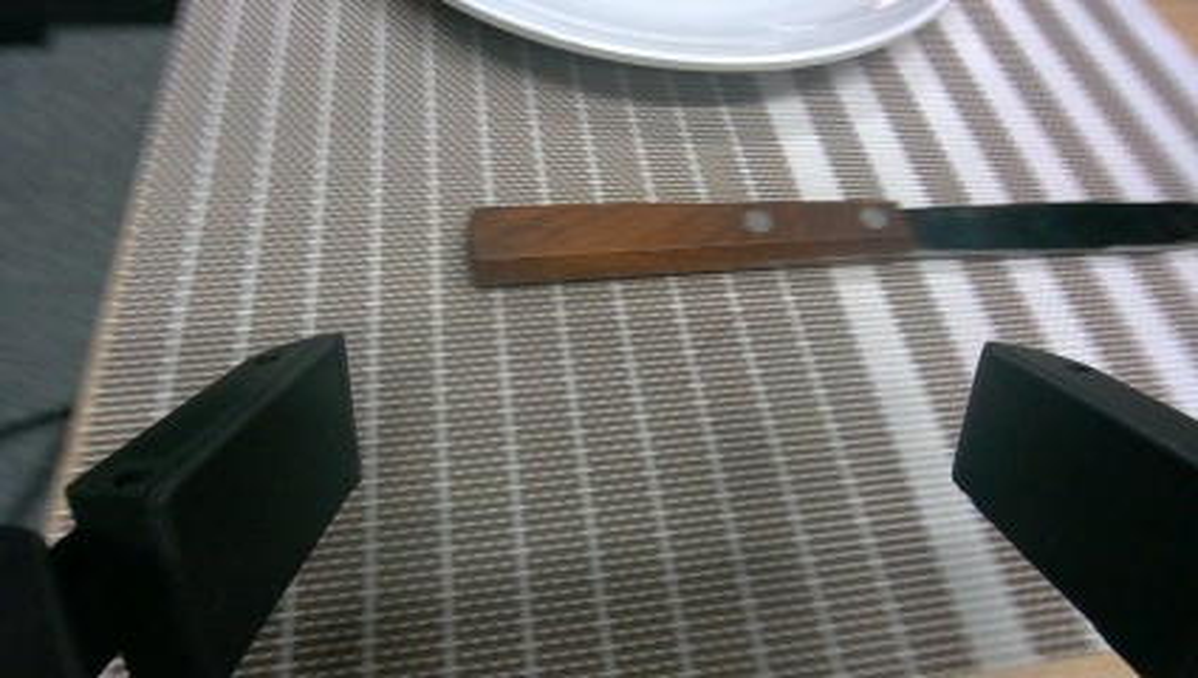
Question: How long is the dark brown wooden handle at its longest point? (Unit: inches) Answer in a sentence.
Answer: My estimate is 4.1 inches.

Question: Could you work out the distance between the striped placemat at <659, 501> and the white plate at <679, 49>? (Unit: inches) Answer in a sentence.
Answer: It comes to 4.2 inches.

